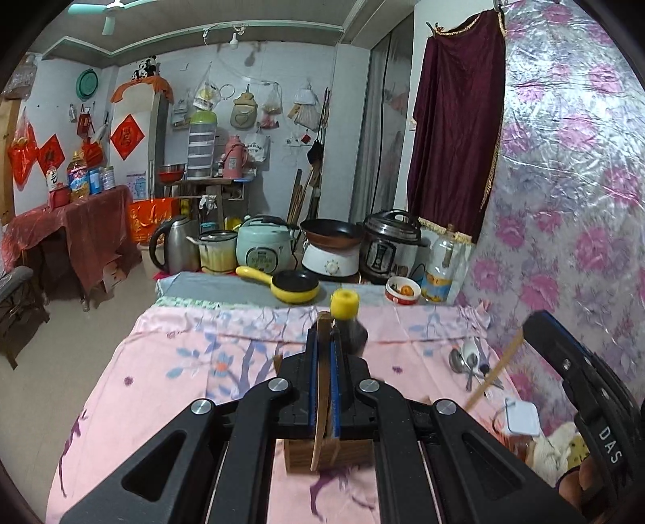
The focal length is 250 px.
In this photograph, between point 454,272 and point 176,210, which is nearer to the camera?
point 454,272

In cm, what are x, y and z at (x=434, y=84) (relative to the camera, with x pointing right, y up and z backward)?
(50.8, 87.5, -80.5)

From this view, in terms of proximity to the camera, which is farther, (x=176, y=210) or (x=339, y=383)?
(x=176, y=210)

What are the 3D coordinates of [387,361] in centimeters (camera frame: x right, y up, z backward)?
(15.0, -20.7, -54.8)

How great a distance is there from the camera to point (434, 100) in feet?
2.760

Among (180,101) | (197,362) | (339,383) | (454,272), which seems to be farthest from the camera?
(180,101)

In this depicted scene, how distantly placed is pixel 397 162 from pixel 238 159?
1.502 metres

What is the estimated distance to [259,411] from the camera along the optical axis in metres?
0.066

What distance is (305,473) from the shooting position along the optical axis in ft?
0.967

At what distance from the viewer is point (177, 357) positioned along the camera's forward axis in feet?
1.530

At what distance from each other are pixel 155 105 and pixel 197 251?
1.836 meters

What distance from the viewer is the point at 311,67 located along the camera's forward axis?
177.2 cm

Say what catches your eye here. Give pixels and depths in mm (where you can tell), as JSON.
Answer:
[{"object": "curved wooden utensil", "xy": [321, 403]}, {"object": "yellow pan", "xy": [294, 286], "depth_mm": 762}, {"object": "white square gadget", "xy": [522, 417]}, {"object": "wooden holder box", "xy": [327, 454], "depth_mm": 279}, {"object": "pink cloth", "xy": [182, 363], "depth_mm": 456}]

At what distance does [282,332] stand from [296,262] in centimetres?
42.3

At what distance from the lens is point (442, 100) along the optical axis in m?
0.794

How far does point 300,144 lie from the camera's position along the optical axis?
2.149 meters

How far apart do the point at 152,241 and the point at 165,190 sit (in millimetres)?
1463

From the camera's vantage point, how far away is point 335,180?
2.183m
